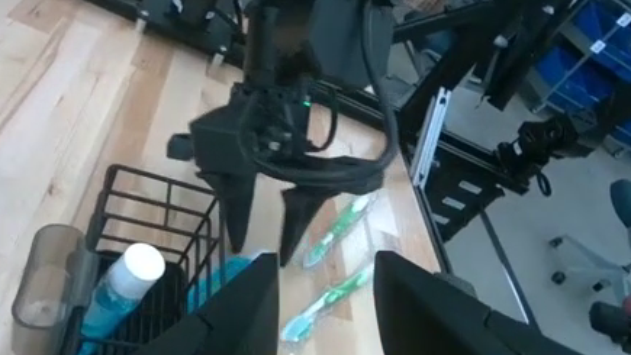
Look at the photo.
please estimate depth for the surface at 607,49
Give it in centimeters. roughly 433.5 centimetres
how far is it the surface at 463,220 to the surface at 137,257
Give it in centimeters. roughly 73.3 centimetres
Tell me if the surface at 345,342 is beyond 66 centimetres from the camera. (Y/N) N
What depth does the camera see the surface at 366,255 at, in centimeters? roughly 51.1 centimetres
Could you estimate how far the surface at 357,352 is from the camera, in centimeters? roughly 40.9 centimetres
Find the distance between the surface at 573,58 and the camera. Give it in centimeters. roughly 438.6 centimetres
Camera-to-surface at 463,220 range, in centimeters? roughly 87.7 centimetres
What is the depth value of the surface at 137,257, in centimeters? roughly 24.1 centimetres
